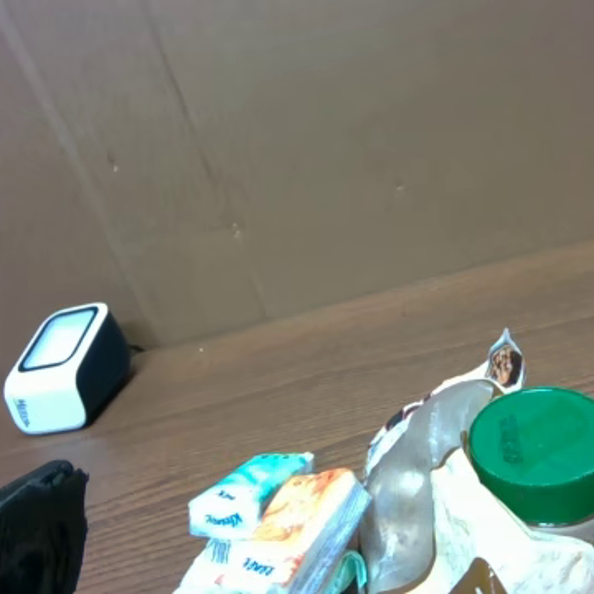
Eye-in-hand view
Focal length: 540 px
pre-approach end effector alignment for the packet @ 226,509: left 82 mm; down 170 mm
approach-axis distance from the fingertips to the packet @ 226,509: 157 mm
